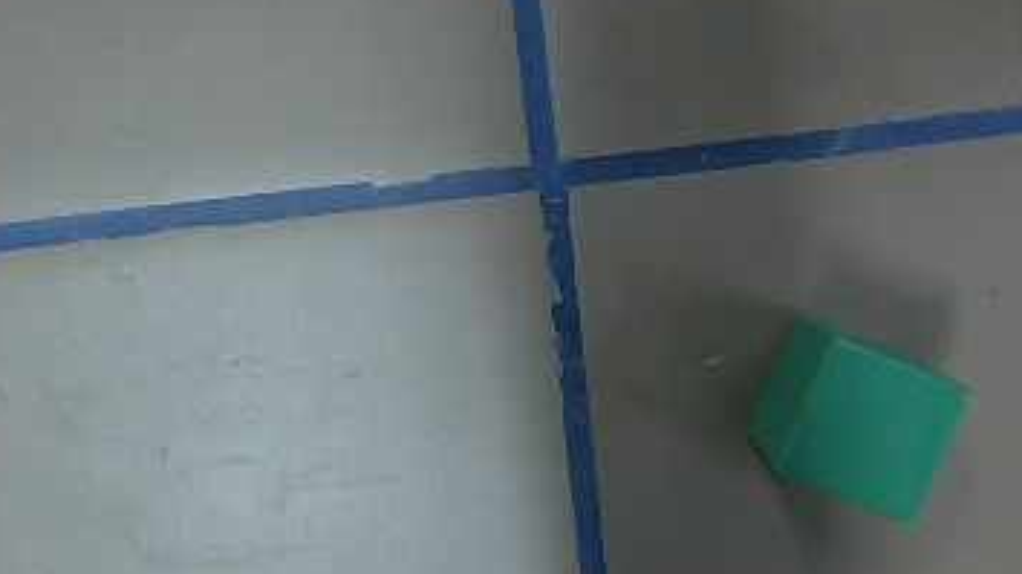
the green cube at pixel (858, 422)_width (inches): 2.5
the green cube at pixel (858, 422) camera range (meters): 0.438
